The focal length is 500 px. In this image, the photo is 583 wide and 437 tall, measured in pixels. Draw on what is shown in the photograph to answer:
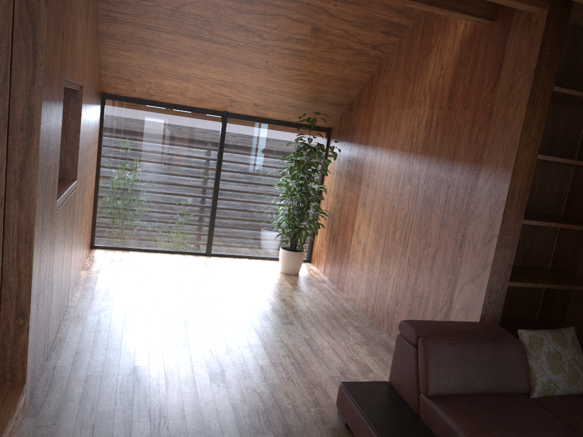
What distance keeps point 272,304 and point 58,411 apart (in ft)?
6.95

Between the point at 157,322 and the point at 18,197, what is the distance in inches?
66.4

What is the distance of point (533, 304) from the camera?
3.61 m

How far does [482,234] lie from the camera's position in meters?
3.02

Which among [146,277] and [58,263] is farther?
[146,277]

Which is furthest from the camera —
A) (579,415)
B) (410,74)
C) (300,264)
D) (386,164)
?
(300,264)

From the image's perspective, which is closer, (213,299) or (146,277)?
(213,299)

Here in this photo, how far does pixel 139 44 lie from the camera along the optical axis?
13.9 feet

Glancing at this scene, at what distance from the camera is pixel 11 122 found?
2.06m

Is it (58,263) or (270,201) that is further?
(270,201)

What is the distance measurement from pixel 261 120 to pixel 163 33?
1509 mm

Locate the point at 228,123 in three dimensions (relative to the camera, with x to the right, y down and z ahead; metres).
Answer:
(-0.75, -1.03, 5.29)

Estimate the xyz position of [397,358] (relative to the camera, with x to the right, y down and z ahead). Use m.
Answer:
(0.53, 0.74, 2.73)

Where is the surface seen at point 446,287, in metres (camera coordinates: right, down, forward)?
(0.96, 0.43, 3.31)

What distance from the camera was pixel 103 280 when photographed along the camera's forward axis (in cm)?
427

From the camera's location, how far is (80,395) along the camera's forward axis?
8.41 feet

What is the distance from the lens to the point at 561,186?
11.4ft

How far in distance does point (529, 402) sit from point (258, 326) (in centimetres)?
192

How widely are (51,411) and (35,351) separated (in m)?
0.29

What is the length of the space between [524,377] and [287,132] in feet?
11.9

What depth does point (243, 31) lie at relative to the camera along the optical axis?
410cm

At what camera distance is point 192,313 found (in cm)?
383

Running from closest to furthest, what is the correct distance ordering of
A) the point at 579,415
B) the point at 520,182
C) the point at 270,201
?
the point at 579,415, the point at 520,182, the point at 270,201
